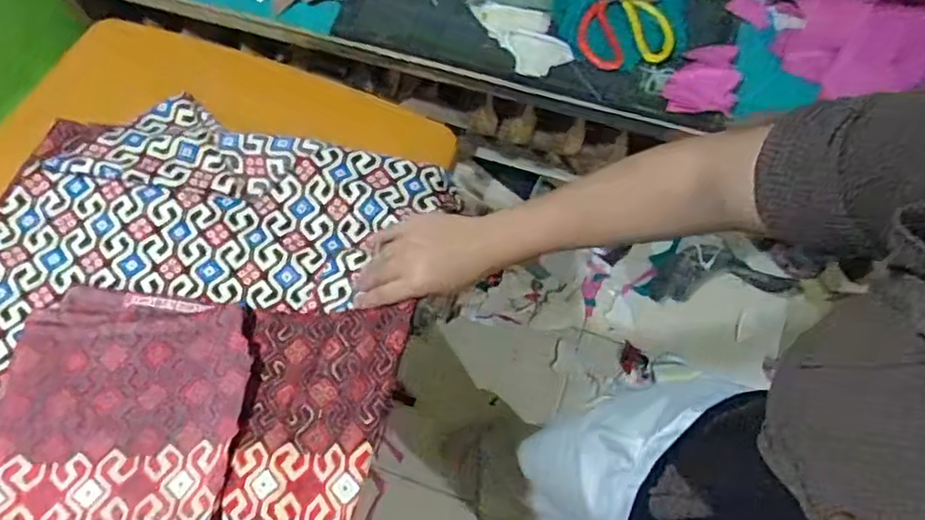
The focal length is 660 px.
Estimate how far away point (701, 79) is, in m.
0.849
